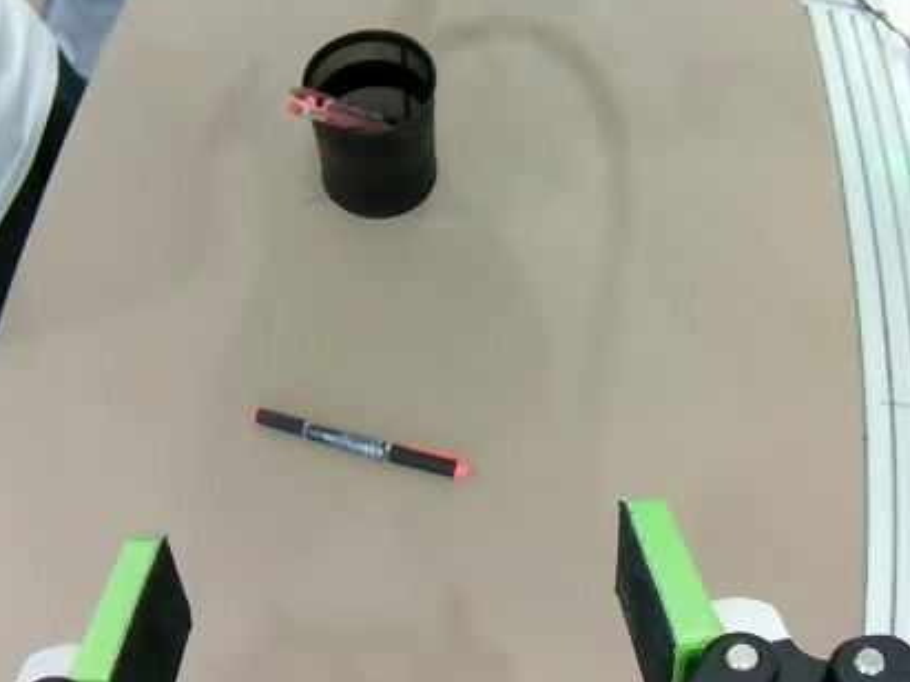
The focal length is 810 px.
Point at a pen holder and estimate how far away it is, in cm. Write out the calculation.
Pixel: (379, 71)
Endpoints: (369, 32), (369, 215)
Size in pixels = 215 − 32 = 183 px
Physical size ≈ 12.4 cm
Depth = focal length × physical size / size in pixels = 810 × 12.4 / 183 = 54.9 cm
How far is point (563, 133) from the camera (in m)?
0.57
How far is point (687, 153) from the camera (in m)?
0.56
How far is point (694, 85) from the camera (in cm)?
58.4
